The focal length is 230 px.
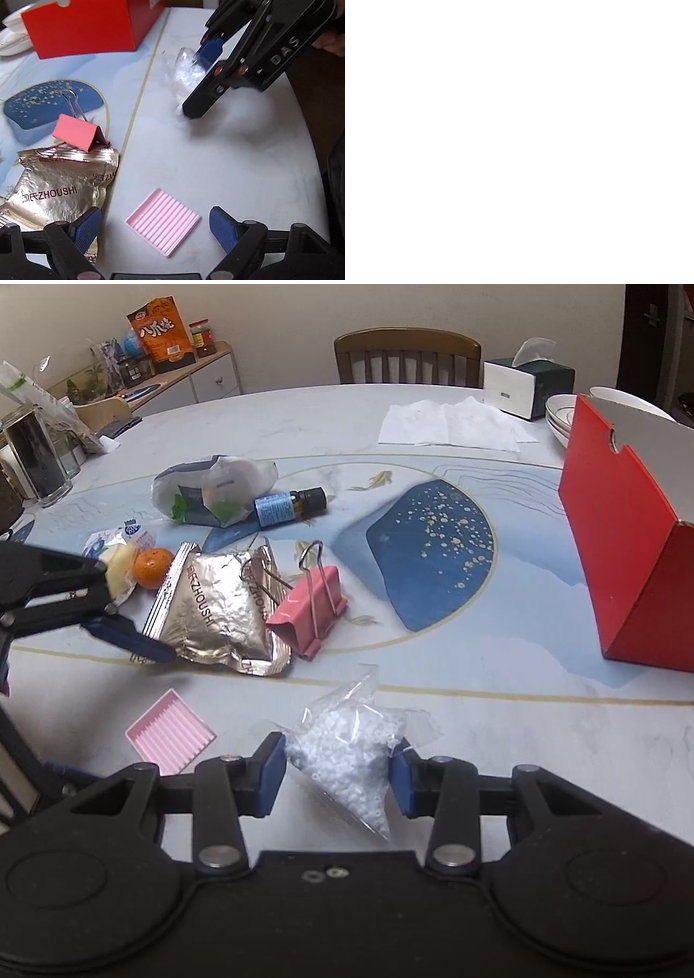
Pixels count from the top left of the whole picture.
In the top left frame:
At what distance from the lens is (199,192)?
0.184 meters

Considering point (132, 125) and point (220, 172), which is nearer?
point (220, 172)

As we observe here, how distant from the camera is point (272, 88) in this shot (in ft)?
0.885

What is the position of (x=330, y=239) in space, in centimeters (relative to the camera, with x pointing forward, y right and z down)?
(14.7, 13.9, 8.2)

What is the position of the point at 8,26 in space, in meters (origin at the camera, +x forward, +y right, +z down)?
(0.365, -0.359, -0.269)

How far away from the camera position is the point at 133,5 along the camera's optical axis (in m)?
0.298

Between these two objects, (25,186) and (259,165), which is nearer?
(25,186)

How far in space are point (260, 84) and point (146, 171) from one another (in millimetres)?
122

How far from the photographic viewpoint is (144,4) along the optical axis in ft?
1.106

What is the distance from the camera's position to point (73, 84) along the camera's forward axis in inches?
11.83

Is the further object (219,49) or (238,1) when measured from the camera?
(219,49)

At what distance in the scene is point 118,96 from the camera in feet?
0.888

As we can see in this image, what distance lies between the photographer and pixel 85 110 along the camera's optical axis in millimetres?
260

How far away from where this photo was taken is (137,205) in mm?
180

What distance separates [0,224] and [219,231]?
0.168m

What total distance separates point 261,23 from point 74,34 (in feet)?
1.033

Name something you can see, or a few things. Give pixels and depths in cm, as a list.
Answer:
- pink ridged tray [163, 221]: 17.0 cm
- silver snack pouch [58, 187]: 16.0 cm
- pink binder clip [81, 136]: 19.5 cm

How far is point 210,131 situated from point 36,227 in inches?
7.12
